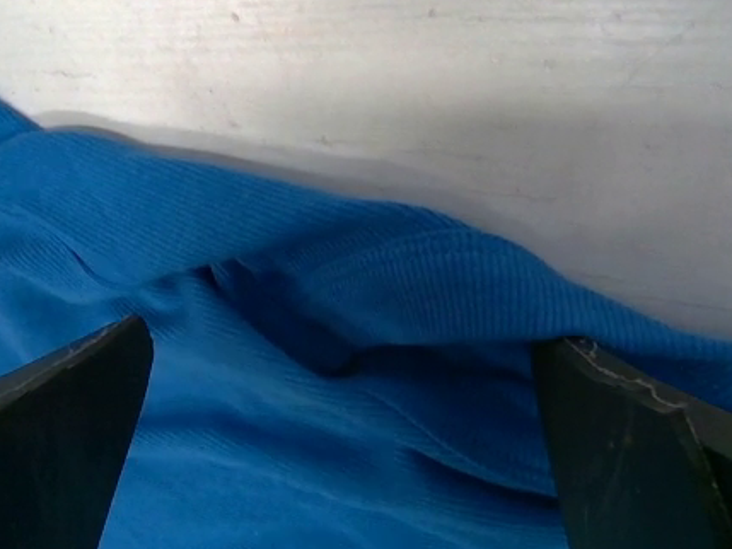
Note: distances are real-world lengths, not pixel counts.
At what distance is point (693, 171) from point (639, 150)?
0.036 ft

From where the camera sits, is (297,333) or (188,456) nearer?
(297,333)

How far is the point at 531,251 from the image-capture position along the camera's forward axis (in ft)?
0.492

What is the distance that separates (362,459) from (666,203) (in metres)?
0.096

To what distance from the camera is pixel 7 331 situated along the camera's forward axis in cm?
23.1

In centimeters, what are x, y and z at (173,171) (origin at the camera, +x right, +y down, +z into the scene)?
(-5.1, -2.7, 17.6)

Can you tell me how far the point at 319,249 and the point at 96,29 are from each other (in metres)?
0.089

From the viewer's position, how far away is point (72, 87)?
0.193 m

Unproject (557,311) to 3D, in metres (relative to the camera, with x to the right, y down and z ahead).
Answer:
(0.040, 0.008, 0.140)

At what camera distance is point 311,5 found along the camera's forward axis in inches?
5.92

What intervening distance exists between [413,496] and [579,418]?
0.058 meters

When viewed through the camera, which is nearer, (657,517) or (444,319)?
(657,517)

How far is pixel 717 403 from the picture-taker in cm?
13.7

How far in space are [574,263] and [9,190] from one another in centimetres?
16.5

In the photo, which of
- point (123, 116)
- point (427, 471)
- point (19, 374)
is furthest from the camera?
point (123, 116)

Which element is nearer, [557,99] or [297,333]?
[557,99]

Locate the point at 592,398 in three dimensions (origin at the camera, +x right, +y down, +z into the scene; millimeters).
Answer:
(39, 21, 113)

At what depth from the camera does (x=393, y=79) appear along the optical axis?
149 millimetres

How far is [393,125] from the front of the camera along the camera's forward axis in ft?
0.502

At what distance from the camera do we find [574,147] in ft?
0.449

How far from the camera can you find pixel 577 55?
13.0 cm

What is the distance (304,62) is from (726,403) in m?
0.119

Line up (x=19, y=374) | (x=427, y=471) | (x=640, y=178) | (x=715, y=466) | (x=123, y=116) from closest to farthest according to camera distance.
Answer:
(x=715, y=466) < (x=19, y=374) < (x=640, y=178) < (x=427, y=471) < (x=123, y=116)
